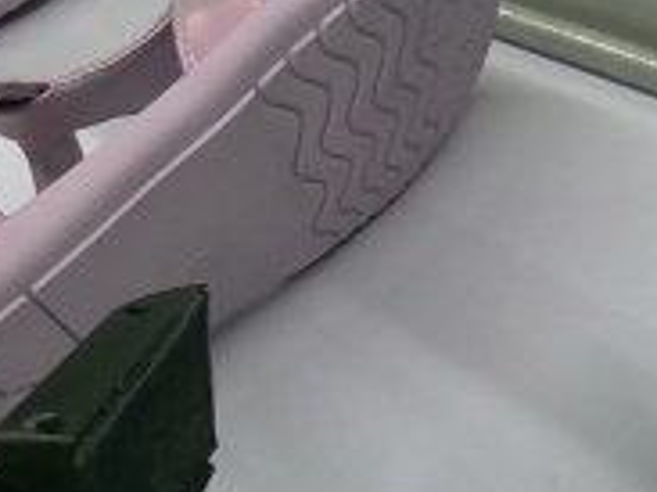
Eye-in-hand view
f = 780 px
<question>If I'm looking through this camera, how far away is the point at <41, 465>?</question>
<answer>6.4 centimetres</answer>
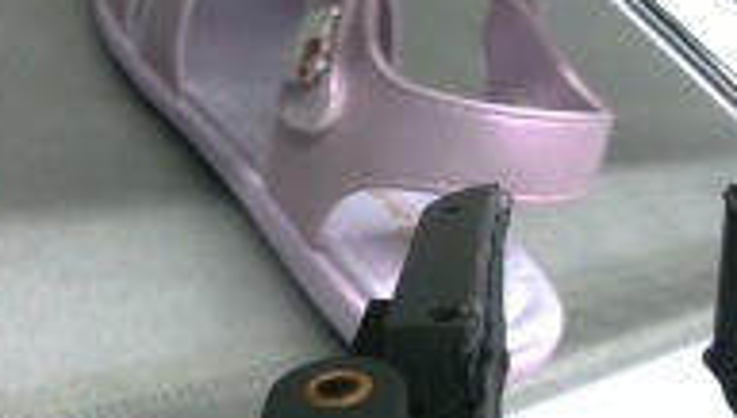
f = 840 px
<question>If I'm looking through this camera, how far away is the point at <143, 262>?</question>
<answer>18.1 centimetres</answer>
